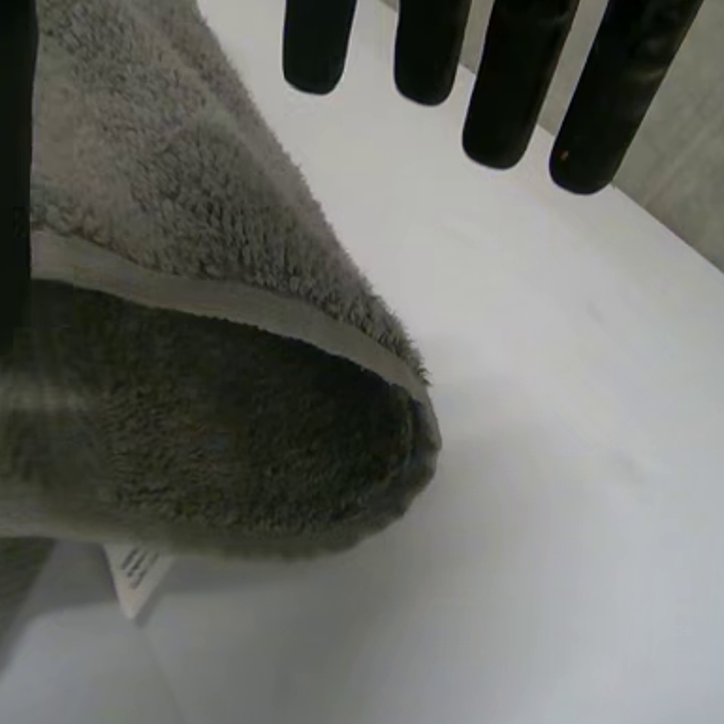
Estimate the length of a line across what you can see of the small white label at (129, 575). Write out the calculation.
Actual size ≈ 1.1 cm
Endpoints: (107, 562), (152, 589)
Size in pixels = √((152 - 107)² + (589 - 562)²) = 52 px
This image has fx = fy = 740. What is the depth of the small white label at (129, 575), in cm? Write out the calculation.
Distance from the camera = focal length × actual size / size in pixels = 740 × 1.1 / 52 = 15.7 cm
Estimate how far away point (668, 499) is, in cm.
26.7
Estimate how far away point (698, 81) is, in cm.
57.8
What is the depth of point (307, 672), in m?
0.155
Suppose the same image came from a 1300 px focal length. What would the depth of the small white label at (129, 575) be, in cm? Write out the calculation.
Distance from the camera = focal length × actual size / size in pixels = 1300 × 1.1 / 52 = 27.5 cm
